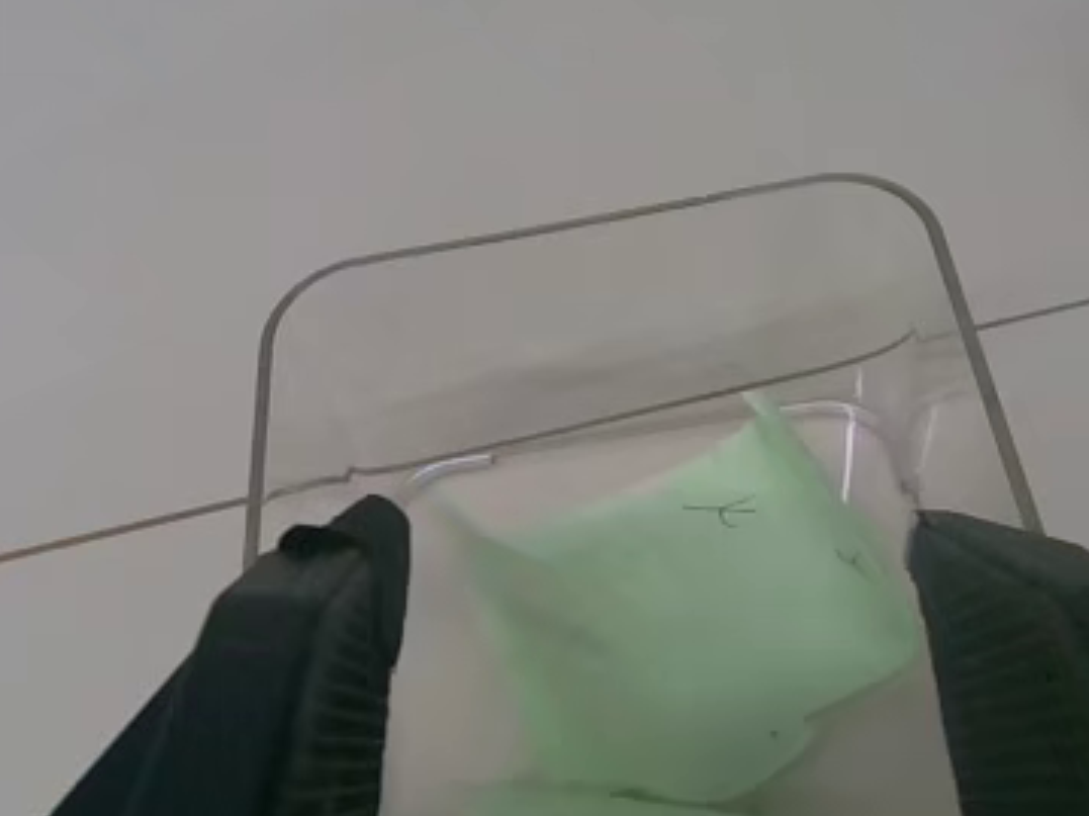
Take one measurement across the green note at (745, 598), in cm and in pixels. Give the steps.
True size ≈ 6.5 cm
Edge pixels: (514, 686), (880, 547)
Size in the image = sqrt((880 - 514)^2 + (686 - 547)^2) = 392 px
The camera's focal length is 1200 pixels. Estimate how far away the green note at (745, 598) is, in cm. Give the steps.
Distance = focal length * true size / size in the image = 1200 * 6.5 / 392 = 19.9 cm
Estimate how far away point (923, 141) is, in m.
0.26
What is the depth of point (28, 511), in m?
0.24
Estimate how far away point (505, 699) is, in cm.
19.4
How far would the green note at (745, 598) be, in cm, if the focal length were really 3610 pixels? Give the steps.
Distance = focal length * true size / size in the image = 3610 * 6.5 / 392 = 59.9 cm
